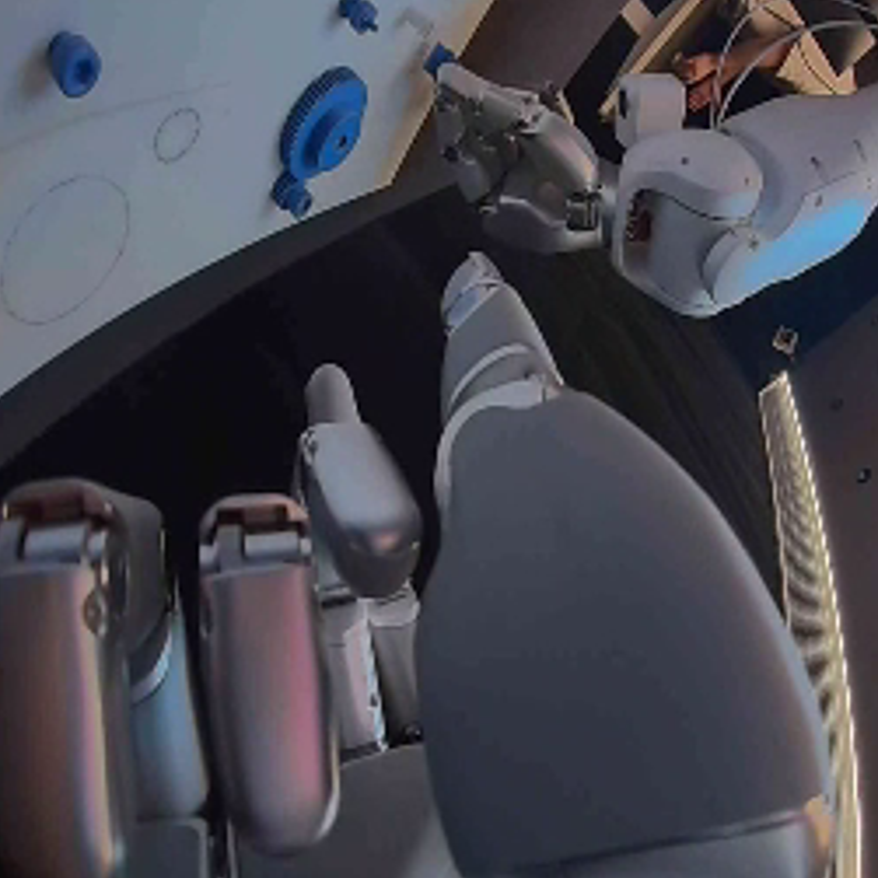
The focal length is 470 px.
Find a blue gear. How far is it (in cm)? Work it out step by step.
Pixel: (323, 124)
Opposite edges: (283, 205), (351, 70)
Span in the image = sqrt((351 - 283)^2 + (205 - 70)^2) = 151 px
True span ≈ 7.6 cm
Distance from the camera = focal length * true span / span in the image = 470 * 7.6 / 151 = 23.7 cm
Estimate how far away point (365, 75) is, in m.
0.253
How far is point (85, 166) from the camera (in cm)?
13.1
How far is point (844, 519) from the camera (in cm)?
158.4
